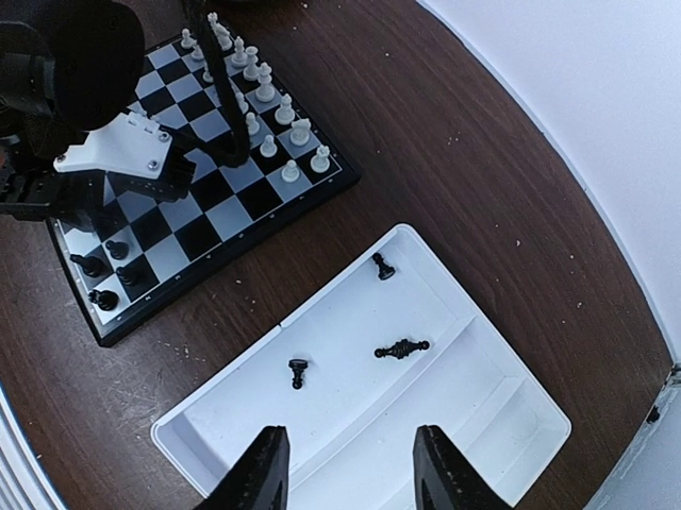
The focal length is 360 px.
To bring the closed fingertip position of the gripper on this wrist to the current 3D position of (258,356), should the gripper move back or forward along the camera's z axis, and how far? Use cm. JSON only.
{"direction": "forward", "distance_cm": 19.3}

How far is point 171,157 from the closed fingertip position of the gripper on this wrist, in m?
0.206

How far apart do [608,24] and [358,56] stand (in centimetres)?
31.5

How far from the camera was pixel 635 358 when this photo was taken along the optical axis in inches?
14.36

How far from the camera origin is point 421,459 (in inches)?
3.39

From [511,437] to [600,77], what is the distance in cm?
43.0

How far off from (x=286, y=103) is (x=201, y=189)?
0.110 meters

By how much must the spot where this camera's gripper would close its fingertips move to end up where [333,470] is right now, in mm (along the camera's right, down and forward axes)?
(-12, 131, 177)

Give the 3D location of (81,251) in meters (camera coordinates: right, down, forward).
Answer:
(-0.237, -0.001, 0.264)

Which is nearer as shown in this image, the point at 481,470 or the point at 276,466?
the point at 276,466

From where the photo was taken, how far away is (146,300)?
26.7 centimetres

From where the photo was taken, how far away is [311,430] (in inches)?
10.83

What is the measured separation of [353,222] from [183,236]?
0.155 metres

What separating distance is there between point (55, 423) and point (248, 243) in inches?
10.05

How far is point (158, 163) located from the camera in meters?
0.204

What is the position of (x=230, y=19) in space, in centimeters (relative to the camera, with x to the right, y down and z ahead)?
(-15.0, -30.2, 38.5)

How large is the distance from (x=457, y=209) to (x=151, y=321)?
0.314 m

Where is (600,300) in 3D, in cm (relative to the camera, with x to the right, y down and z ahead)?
(32.1, 6.0, 37.5)

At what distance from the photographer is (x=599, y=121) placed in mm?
369

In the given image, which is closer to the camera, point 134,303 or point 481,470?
point 134,303

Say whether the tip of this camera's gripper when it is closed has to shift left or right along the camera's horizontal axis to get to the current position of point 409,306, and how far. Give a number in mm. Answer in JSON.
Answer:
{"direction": "right", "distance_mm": 55}

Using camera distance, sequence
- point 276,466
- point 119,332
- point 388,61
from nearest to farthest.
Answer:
point 276,466 < point 119,332 < point 388,61

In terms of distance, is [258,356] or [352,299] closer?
[258,356]

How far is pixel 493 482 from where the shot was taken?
28.4 centimetres

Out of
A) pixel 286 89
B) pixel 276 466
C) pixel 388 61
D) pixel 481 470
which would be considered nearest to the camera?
pixel 276 466

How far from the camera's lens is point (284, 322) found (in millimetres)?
260

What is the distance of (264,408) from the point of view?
27.4 cm
